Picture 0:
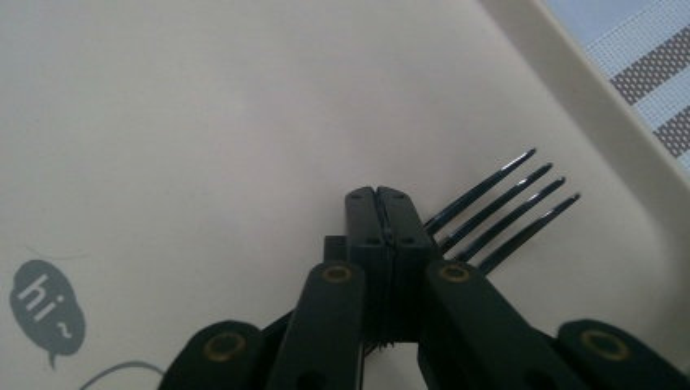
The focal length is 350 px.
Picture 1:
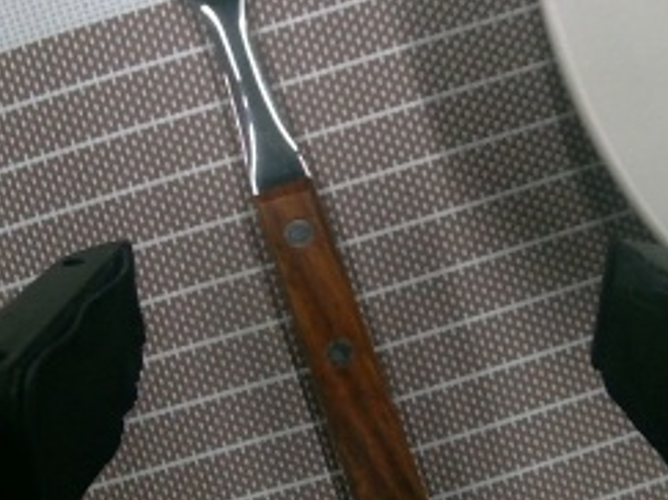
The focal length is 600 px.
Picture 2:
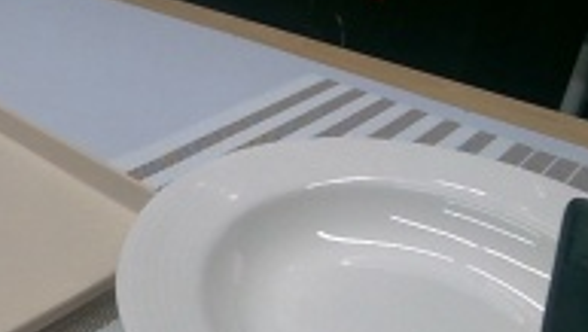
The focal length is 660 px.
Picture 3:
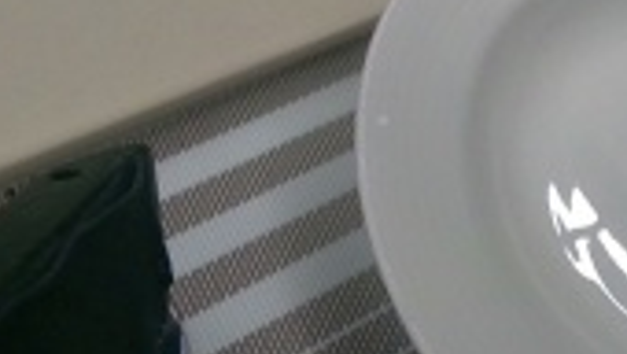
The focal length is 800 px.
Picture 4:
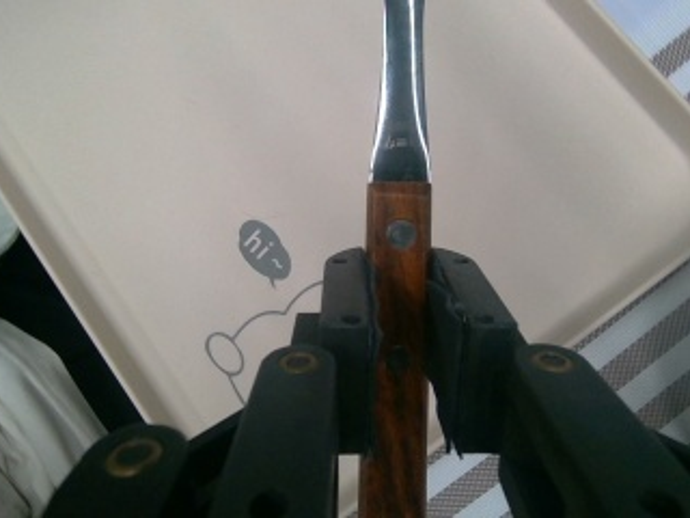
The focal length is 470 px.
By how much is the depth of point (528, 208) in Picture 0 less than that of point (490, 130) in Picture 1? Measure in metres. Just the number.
0.022

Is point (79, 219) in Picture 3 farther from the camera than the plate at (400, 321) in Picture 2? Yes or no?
No.

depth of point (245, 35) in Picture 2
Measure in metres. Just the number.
0.591

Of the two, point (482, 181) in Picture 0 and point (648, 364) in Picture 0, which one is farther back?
point (482, 181) in Picture 0

